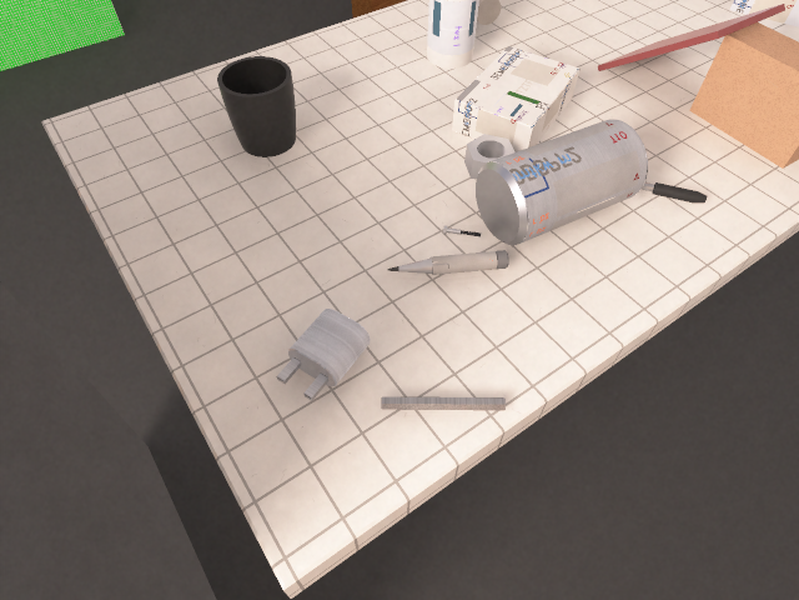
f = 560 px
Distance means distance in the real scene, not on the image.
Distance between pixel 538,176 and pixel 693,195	16cm
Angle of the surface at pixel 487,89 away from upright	90°
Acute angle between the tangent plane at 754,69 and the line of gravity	0°
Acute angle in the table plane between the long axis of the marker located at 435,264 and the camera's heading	83°
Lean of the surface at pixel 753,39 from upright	89°
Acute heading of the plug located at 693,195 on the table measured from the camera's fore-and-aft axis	71°
